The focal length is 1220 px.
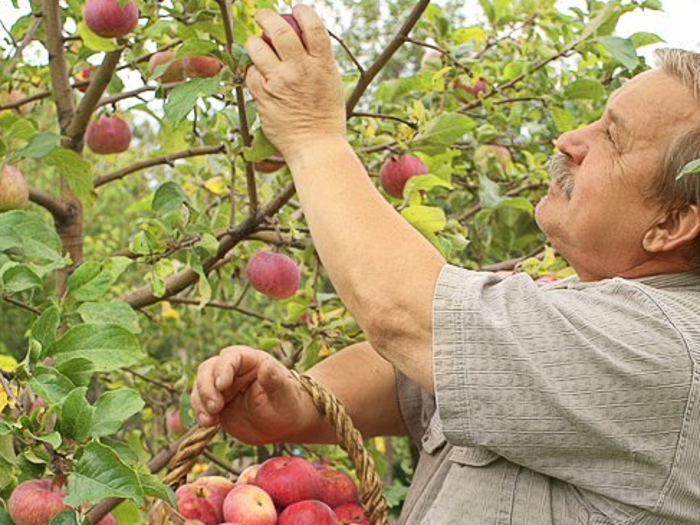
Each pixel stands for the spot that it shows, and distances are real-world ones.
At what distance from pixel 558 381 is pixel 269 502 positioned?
1.52 ft

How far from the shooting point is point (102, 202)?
22.6 feet

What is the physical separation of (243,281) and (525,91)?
0.73 meters

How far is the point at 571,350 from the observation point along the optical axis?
1.34 m

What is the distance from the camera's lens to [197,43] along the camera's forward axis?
5.55 feet

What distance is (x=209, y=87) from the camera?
169 cm

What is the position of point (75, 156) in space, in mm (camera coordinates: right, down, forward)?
(-435, -168, 1968)

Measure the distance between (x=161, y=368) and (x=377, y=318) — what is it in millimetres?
1426

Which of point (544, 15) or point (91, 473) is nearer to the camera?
point (91, 473)

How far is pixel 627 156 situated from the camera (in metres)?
1.53

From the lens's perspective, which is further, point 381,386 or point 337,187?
point 381,386

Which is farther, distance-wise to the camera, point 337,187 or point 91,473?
point 337,187

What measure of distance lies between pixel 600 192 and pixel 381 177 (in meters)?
0.74

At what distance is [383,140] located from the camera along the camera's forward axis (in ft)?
7.89

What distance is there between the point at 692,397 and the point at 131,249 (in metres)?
0.96

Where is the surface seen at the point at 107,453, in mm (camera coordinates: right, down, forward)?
(-237, 187, 1201)

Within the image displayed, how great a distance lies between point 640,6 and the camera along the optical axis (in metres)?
2.11

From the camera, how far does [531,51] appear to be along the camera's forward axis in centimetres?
277

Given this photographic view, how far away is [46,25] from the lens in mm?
2163

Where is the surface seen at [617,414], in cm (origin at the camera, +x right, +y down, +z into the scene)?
(30, 17, 133)

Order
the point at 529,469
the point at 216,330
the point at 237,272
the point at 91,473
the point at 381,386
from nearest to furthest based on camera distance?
the point at 91,473
the point at 529,469
the point at 381,386
the point at 237,272
the point at 216,330

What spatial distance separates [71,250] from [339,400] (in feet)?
2.67

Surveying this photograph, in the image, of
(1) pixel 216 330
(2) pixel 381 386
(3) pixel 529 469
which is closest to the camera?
(3) pixel 529 469
